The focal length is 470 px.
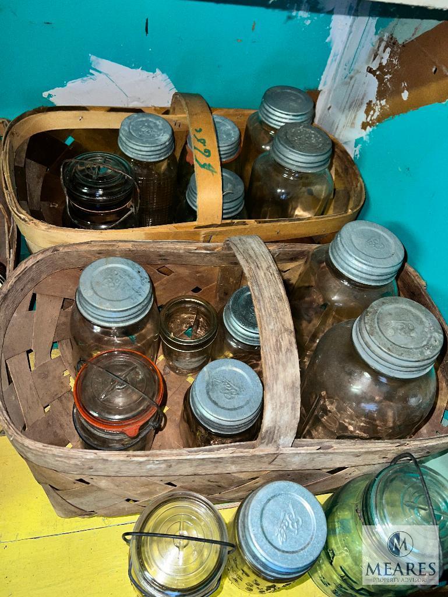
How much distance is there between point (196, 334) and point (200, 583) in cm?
39

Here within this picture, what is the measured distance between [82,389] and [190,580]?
0.83 feet

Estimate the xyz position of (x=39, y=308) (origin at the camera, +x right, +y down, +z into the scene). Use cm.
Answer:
(-27, 2, 69)

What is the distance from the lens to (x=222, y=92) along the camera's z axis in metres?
0.93

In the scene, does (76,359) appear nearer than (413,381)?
No

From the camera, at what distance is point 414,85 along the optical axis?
2.36 ft

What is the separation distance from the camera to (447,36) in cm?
65

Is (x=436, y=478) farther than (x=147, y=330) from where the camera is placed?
No

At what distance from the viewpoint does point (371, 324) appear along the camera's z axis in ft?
1.76

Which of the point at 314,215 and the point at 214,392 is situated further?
the point at 314,215

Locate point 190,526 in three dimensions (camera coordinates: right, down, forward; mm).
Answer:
(-40, 276, 569)

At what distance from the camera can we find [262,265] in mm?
593

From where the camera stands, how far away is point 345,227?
647 millimetres

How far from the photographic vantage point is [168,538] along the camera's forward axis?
557mm

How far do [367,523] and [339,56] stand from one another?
2.62ft

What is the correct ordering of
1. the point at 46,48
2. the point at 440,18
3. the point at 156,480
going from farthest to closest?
the point at 46,48
the point at 440,18
the point at 156,480

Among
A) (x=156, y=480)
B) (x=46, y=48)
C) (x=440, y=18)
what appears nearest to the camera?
(x=156, y=480)

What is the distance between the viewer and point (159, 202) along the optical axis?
32.9 inches

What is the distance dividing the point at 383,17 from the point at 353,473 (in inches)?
28.5

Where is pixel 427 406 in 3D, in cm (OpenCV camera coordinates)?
(26, 14, 59)

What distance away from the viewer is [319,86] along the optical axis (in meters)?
0.94

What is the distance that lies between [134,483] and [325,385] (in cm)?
27

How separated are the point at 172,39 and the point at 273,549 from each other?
0.81 m
